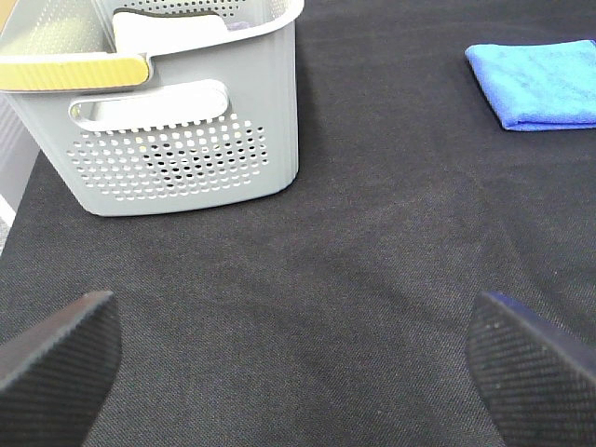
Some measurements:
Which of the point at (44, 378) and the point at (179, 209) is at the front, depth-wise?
The point at (44, 378).

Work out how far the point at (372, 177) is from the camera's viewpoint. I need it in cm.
About 44.0 cm.

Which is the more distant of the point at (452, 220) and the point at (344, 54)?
The point at (344, 54).

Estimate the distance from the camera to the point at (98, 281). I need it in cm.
About 38.0 cm.

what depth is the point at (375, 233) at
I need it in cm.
About 39.4 cm.

